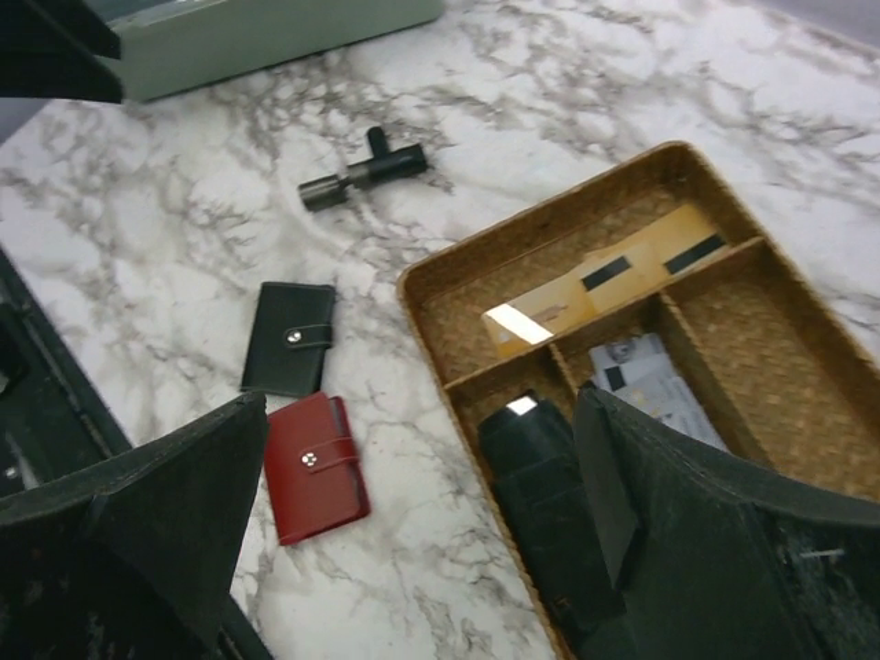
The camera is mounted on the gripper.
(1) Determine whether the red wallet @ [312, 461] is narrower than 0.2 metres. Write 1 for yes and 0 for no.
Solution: 1
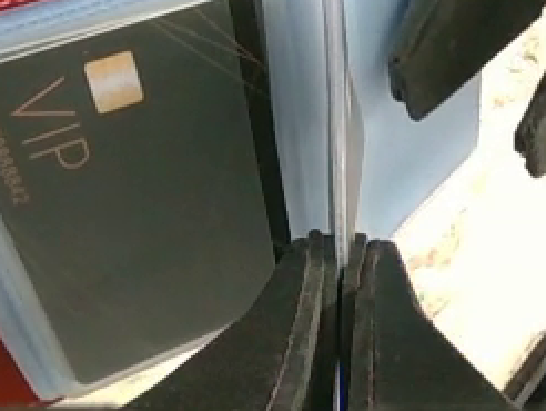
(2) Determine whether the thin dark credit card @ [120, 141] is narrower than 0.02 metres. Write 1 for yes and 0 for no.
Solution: 0
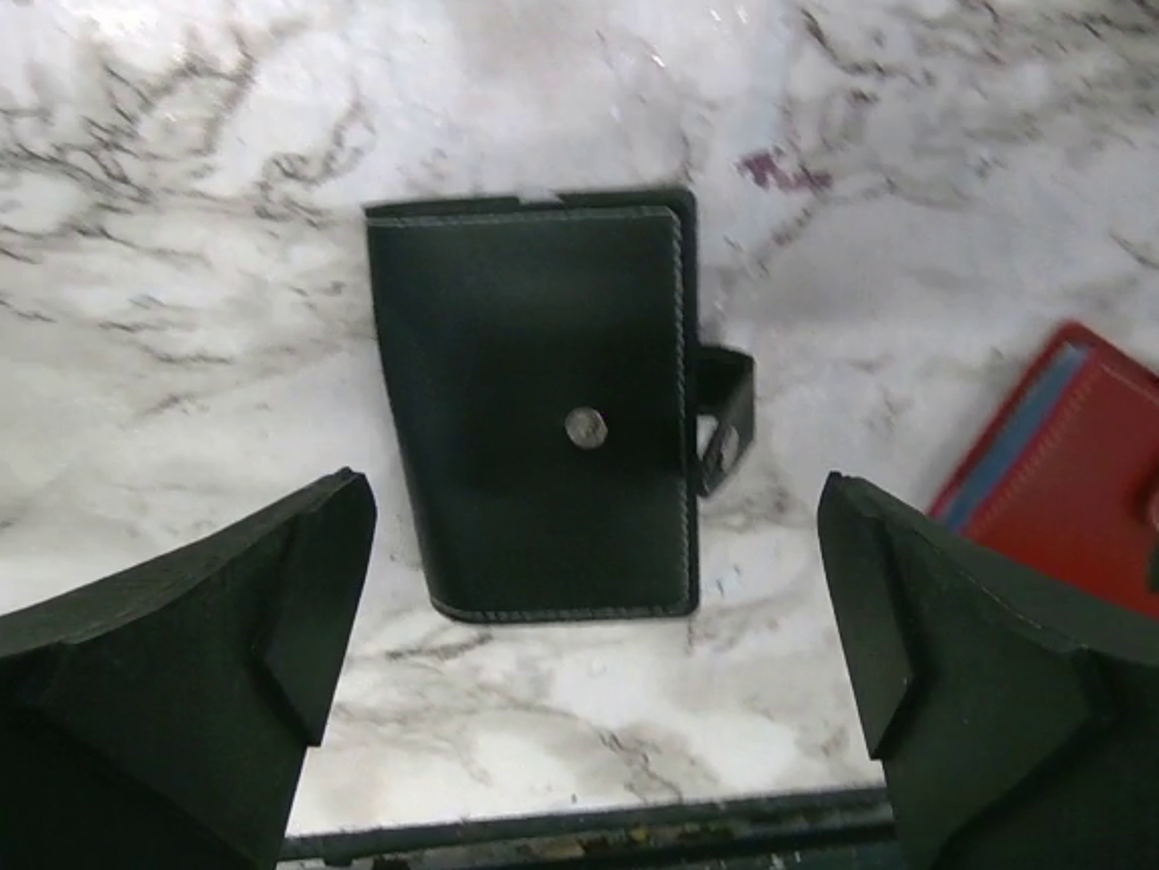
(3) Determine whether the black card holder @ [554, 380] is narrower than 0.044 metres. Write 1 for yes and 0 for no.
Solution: 0
